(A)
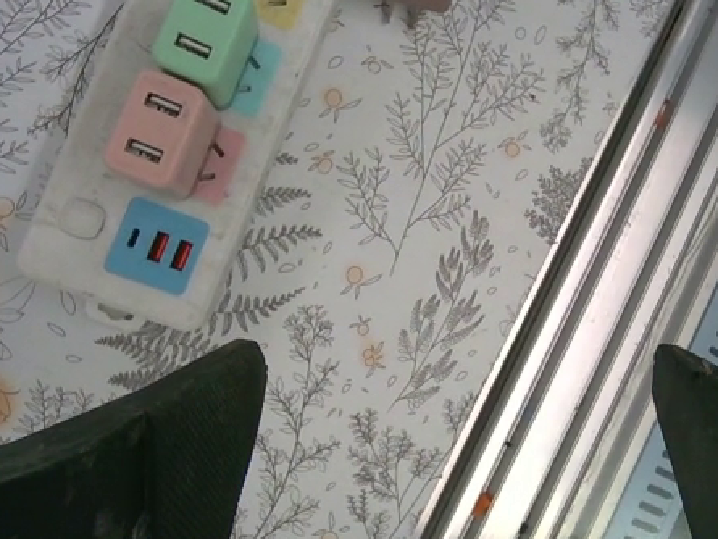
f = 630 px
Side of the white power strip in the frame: left.
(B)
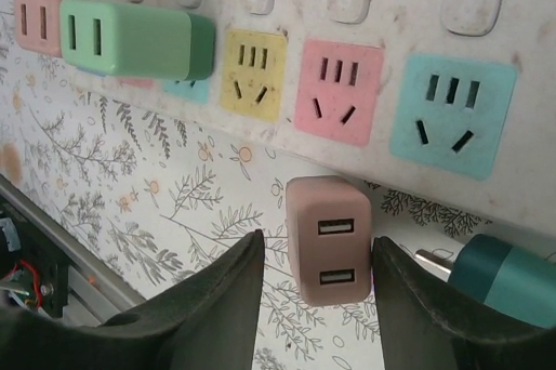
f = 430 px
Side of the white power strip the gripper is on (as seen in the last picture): left
